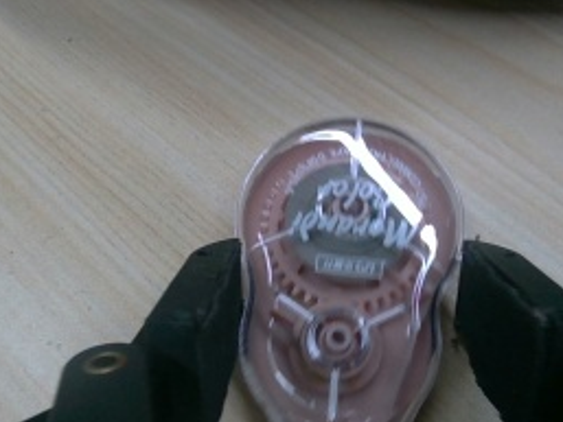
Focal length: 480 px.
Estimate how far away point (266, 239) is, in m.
0.093
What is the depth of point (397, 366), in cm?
8.4
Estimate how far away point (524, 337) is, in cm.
7.1
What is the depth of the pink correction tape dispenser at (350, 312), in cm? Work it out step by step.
Actual size ≈ 3.5 cm
Edge pixels: (248, 304), (436, 320)
Size in the image = √((436 - 248)² + (320 - 304)²) = 189 px
Depth = focal length · actual size / size in the image = 480 · 3.5 / 189 = 8.9 cm
